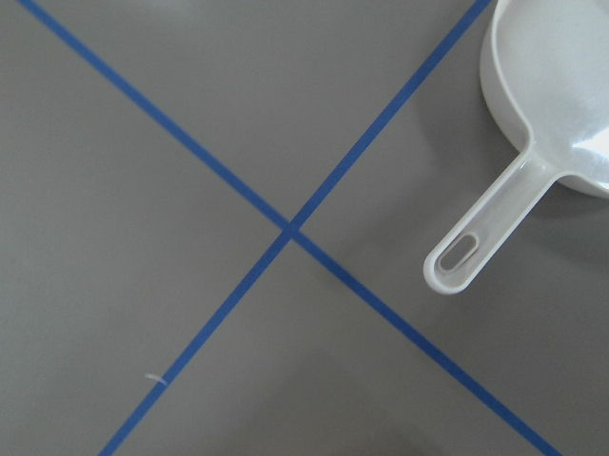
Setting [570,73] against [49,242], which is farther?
[49,242]

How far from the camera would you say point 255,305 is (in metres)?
0.387

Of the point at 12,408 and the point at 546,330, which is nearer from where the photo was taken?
the point at 546,330

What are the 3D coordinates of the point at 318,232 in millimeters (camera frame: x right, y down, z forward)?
(11, 1, 382)

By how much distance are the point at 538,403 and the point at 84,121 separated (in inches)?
18.23

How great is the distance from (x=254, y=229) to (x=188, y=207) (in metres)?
0.062

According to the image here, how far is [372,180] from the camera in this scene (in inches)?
14.88

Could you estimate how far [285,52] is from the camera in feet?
1.256

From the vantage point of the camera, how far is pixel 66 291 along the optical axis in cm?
39.9

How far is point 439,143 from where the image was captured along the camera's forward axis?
0.373 m

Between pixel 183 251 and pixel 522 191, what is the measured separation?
0.290 m

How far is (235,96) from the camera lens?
1.267 ft

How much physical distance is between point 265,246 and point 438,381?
18.6 centimetres

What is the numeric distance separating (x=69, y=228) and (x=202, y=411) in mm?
202

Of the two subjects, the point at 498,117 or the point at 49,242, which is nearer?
the point at 498,117

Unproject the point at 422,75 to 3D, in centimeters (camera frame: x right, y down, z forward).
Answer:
(9.9, -13.1, 37.3)

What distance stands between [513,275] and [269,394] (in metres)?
0.231

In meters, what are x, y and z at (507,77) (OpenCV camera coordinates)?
(0.169, -0.128, 0.368)

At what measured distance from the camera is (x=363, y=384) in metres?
0.380

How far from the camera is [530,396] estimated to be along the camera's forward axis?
14.54 inches

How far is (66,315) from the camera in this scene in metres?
0.399
